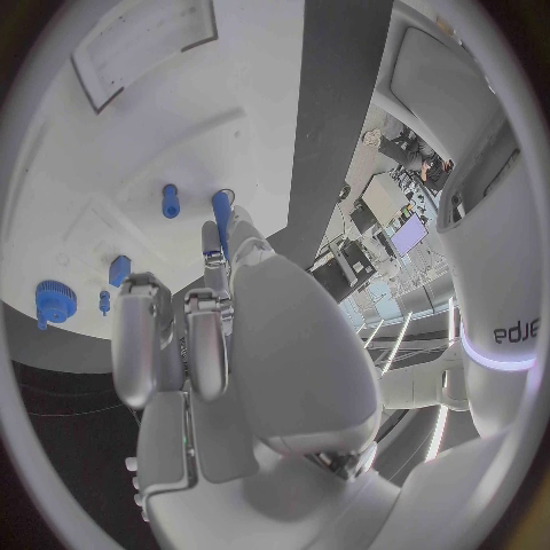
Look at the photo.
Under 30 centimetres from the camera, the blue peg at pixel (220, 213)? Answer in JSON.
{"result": true}
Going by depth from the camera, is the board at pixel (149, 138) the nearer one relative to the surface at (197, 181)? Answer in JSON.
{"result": true}
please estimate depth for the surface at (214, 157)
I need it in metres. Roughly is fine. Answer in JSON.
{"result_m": 0.11}
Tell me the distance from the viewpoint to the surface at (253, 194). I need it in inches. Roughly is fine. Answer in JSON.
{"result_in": 6}
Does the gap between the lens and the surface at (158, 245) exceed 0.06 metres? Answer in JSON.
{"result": true}
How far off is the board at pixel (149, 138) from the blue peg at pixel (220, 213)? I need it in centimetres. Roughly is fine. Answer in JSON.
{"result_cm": 8}
